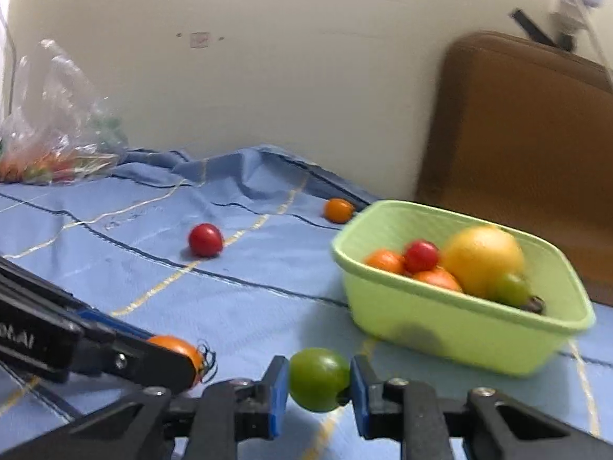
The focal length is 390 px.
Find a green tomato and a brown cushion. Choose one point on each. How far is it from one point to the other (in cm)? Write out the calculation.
Green tomato: pixel (319, 379), depth ≈ 14.1 cm
Brown cushion: pixel (553, 156), depth ≈ 40.7 cm
Difference in the image plane ≈ 34.4 cm
Depth difference = 40.7 − 14.1 = 26.6 cm
Total distance = √(difference in the image plane² + depth difference²) = √(34.4² + 26.6²) = 43.5 cm
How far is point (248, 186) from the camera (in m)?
0.499
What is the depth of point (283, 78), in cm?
48.6
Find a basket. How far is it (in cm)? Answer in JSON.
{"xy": [453, 327], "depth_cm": 21.0}
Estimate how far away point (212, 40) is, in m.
0.483
